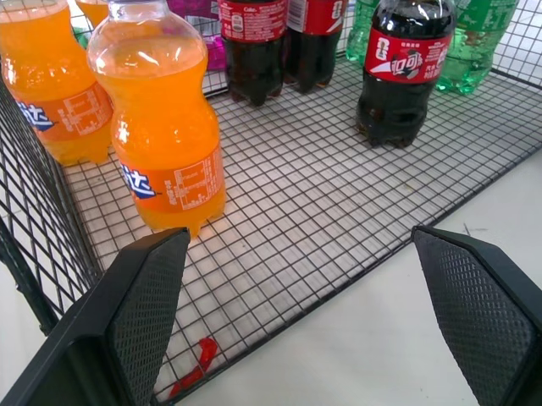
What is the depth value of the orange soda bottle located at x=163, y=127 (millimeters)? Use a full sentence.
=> The orange soda bottle located at x=163, y=127 is at a depth of 177 millimeters.
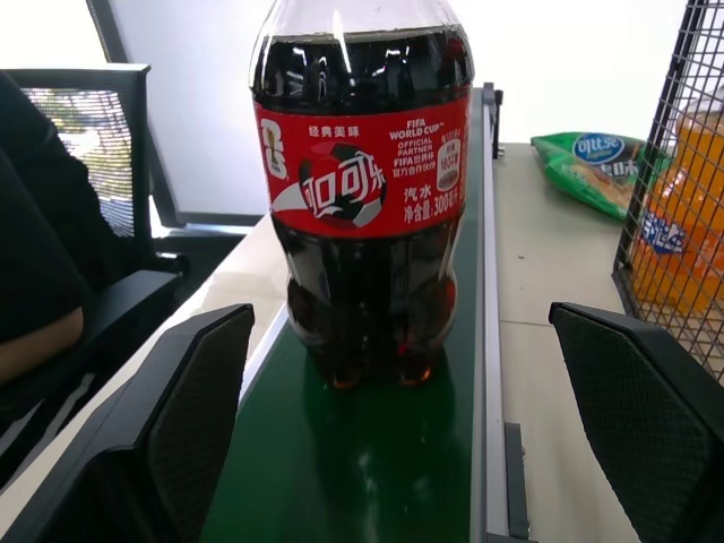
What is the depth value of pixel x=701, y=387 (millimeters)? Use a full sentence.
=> Pixel x=701, y=387 is at a depth of 63 millimeters.
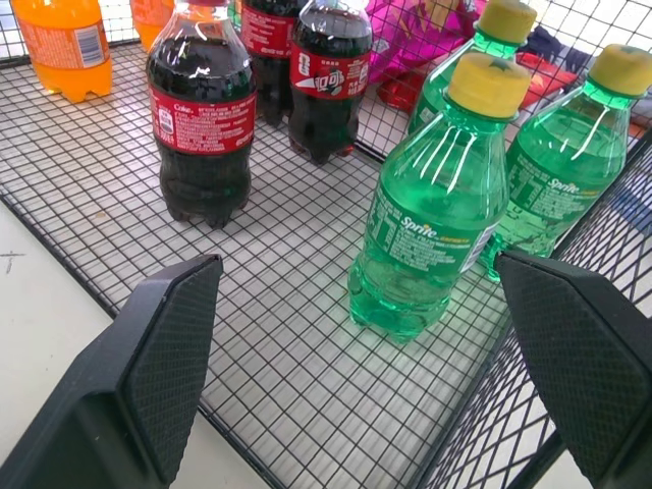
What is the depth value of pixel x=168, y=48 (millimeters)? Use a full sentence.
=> Pixel x=168, y=48 is at a depth of 217 millimeters.
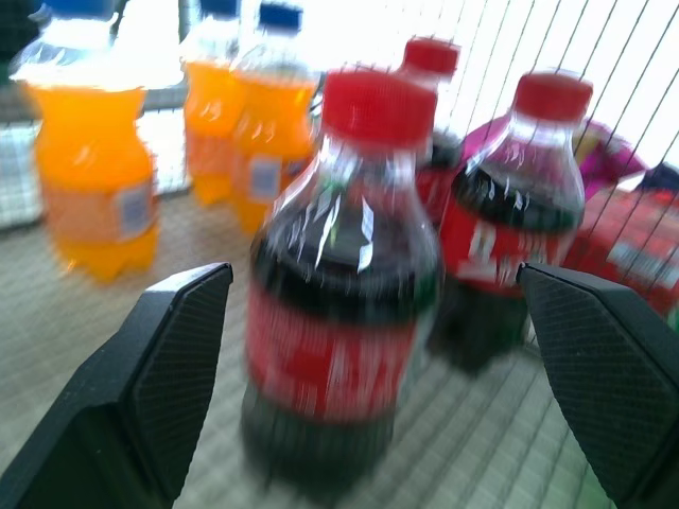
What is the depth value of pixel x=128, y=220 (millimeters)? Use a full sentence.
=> Pixel x=128, y=220 is at a depth of 247 millimeters.
